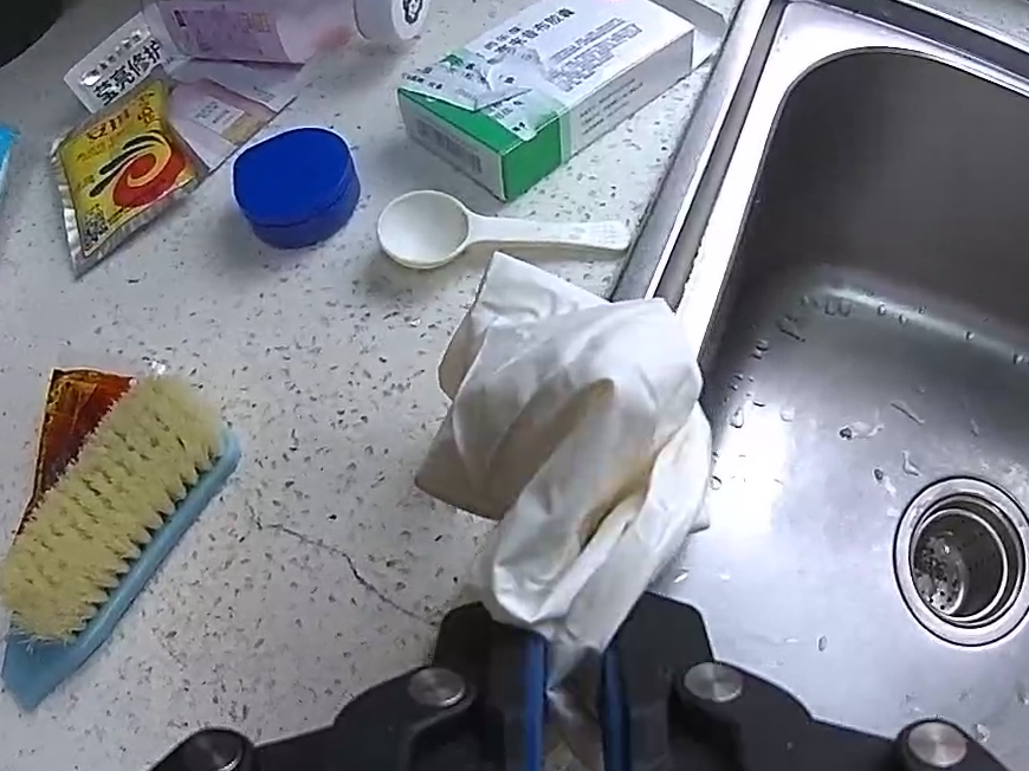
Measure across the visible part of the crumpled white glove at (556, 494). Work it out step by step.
True span ≈ 4.9 cm
Edge pixels: (518, 627), (612, 302)
Span in the image = √((612 − 518)² + (627 − 302)²) = 338 px
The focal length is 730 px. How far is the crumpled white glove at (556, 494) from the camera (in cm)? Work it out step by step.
Depth = focal length × true span ÷ span in the image = 730 × 4.9 ÷ 338 = 10.6 cm
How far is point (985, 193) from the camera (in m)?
0.354
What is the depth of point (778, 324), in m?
0.429
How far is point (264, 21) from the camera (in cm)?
26.6
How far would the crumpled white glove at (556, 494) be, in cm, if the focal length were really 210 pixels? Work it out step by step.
Depth = focal length × true span ÷ span in the image = 210 × 4.9 ÷ 338 = 3.0 cm
